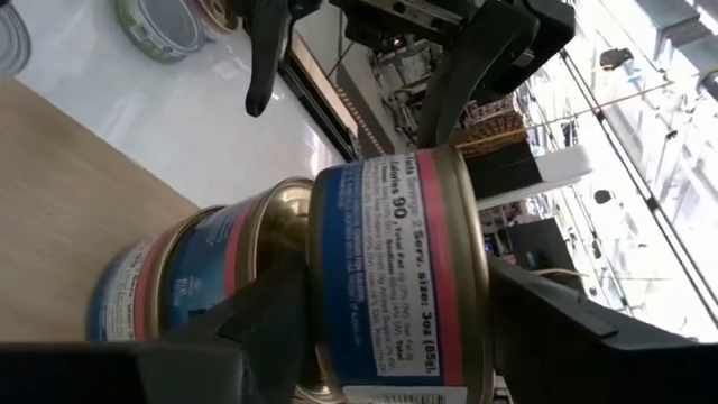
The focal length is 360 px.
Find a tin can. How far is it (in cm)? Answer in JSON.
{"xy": [399, 268], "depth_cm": 9.1}
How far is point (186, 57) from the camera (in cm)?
45.3
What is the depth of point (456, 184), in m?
0.10
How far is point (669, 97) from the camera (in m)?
3.77
